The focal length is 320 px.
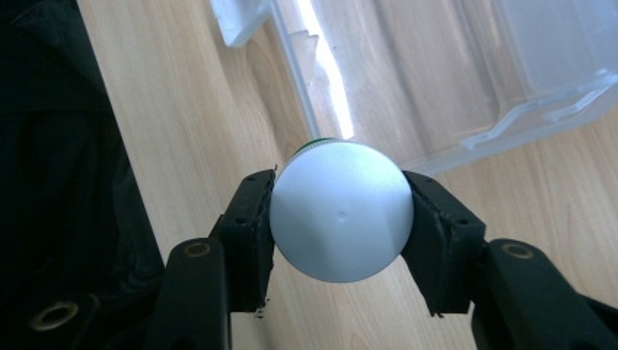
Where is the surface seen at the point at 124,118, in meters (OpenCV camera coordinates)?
(-0.159, -0.048, 0.272)

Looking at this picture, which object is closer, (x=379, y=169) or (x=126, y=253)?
(x=379, y=169)

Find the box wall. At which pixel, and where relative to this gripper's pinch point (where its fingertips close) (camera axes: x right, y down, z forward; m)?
(321, 66), offset (0.003, -0.103, 0.169)

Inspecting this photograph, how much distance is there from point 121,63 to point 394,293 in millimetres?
311

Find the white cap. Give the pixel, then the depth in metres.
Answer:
(340, 212), 0.085 metres

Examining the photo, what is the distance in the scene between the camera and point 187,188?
0.894 feet

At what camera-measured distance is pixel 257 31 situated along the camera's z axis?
28.0 centimetres

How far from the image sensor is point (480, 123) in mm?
288

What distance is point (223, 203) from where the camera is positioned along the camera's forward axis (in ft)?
0.897

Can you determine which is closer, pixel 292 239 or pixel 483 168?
pixel 292 239

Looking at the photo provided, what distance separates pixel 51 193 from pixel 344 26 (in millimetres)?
314

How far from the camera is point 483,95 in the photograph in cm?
28.9

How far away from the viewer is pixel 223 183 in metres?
0.274

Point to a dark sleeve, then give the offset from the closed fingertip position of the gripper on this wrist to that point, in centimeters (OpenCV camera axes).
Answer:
(66, 181), offset (-24.4, 0.0, 19.3)

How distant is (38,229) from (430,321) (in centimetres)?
36.9

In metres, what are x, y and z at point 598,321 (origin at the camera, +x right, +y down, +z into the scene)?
(0.045, 0.023, 0.049)

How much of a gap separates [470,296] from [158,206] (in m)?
0.258

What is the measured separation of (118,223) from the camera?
0.344 metres

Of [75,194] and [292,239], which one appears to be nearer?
[292,239]

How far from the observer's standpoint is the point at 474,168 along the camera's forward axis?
28.6cm
